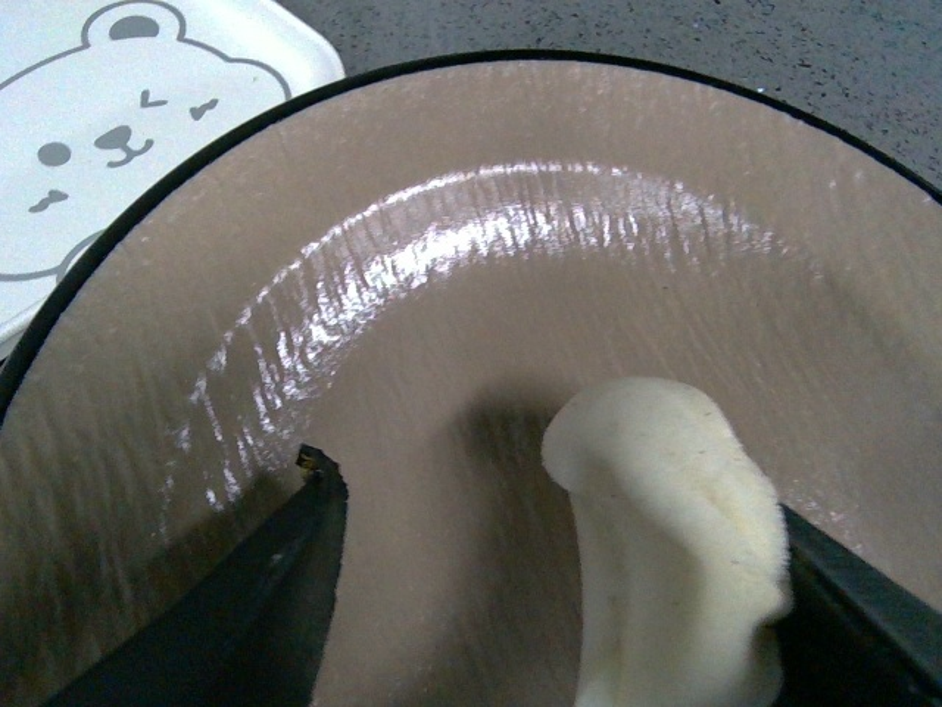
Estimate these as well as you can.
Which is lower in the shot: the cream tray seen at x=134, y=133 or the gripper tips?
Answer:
In the shot, the gripper tips appear lower than the cream tray seen at x=134, y=133.
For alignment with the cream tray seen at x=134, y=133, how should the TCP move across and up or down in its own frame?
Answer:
The gripper should go 116 millimetres to the left and 40 millimetres up.
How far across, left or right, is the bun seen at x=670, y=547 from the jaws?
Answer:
Roughly 17 millimetres to the right.
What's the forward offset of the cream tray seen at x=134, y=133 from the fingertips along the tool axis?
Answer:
About 120 millimetres, forward only.
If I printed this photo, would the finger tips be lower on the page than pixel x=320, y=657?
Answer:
No.
